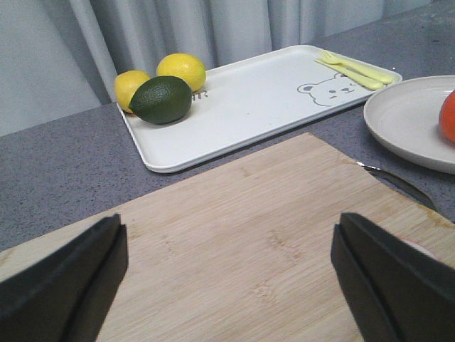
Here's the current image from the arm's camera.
Fingertips to the faint bear drawing near column 332, row 92: how far? (Unit: inches)
Answer:
17.1 inches
How far away is the plate near column 257, row 97 from the hand's fingertips? (Unit: inches)
Answer:
16.7 inches
